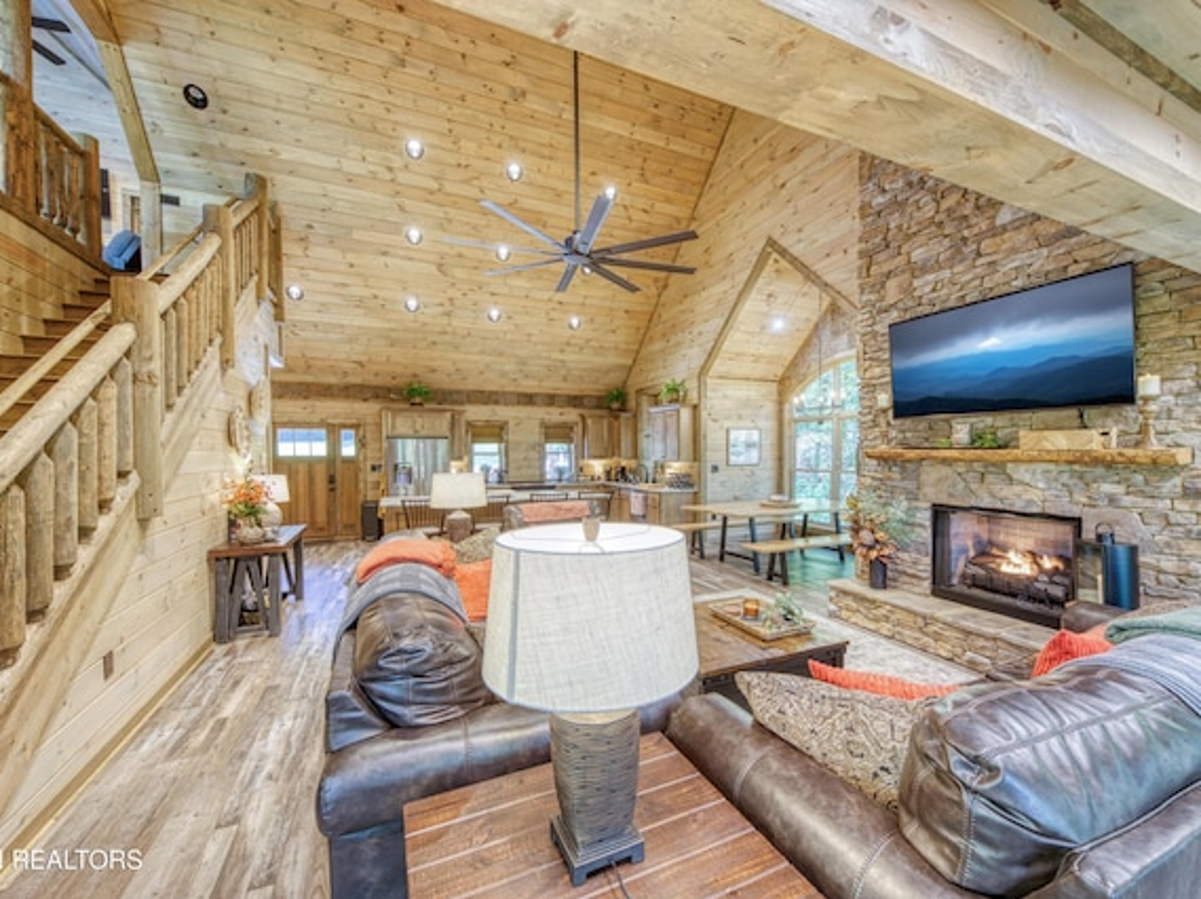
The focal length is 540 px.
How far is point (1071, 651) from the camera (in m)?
1.639
